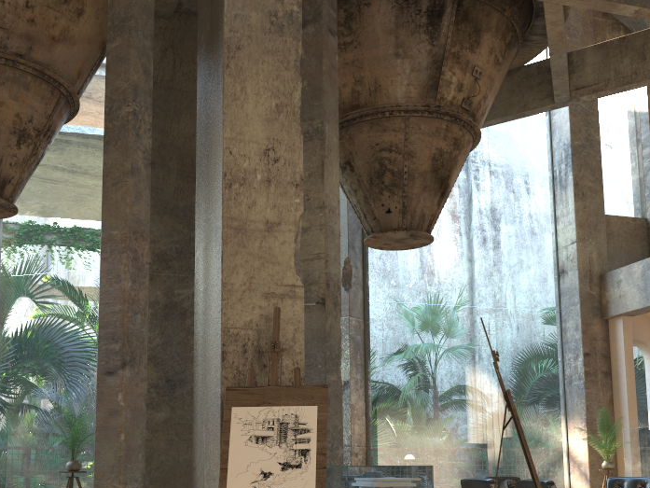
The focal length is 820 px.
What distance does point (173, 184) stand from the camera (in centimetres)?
966

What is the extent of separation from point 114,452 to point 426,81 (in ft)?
17.1

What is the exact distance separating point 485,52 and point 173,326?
15.2 ft

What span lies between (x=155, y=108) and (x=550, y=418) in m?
46.7

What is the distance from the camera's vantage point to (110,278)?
7.15 metres

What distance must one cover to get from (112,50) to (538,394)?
1936 inches

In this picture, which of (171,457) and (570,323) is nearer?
(171,457)

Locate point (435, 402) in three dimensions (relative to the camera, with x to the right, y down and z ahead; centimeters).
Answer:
(673, 967, 4972)

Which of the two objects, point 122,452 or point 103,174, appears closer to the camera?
point 122,452

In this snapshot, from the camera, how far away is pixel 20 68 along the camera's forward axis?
317 inches

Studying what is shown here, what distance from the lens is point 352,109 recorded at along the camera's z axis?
9.47m

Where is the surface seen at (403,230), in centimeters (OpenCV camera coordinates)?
(89, -14, 949)

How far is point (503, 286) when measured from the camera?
5713 centimetres

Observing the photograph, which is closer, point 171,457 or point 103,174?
point 103,174

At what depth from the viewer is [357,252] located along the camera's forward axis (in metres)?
12.5

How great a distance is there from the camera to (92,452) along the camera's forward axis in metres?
39.8

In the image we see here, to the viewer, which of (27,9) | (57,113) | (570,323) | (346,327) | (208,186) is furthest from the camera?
(570,323)

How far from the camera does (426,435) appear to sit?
1868 inches

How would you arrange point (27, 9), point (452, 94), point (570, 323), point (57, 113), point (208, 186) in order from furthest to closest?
point (570, 323) > point (452, 94) > point (57, 113) > point (27, 9) > point (208, 186)

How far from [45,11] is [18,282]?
32635 mm

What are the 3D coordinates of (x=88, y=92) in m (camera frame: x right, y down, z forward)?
(-13.45, -8.50, 47.24)

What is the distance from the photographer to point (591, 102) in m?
14.2

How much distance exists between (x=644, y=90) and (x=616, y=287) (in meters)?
3.68
